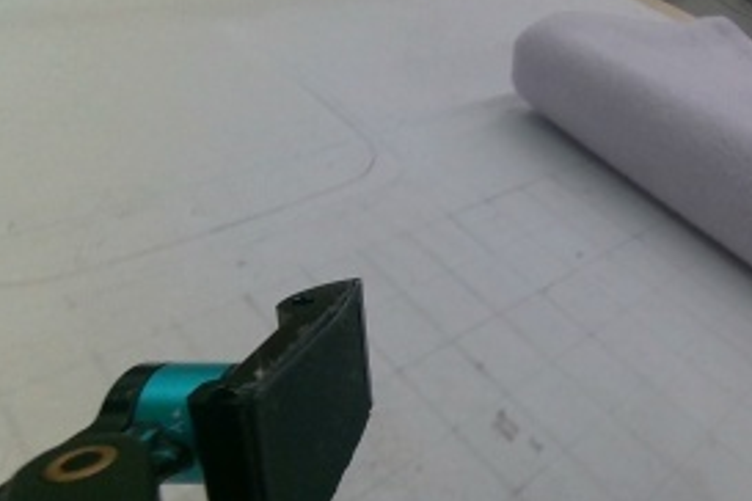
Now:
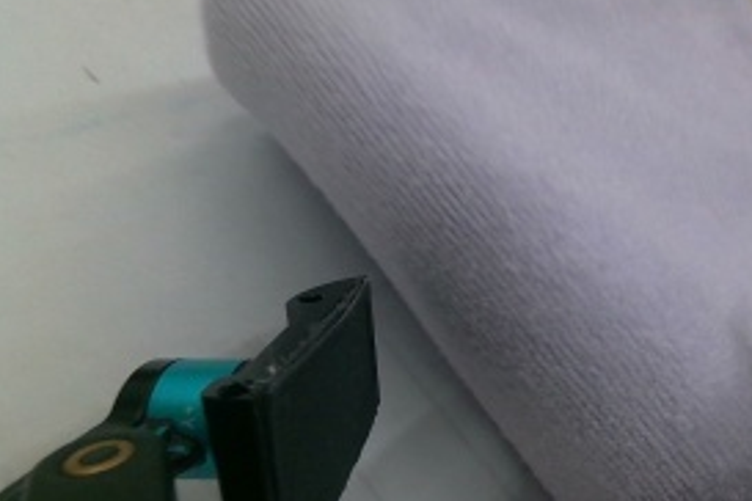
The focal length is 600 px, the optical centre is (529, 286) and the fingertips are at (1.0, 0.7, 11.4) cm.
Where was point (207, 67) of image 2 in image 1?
[512, 87]
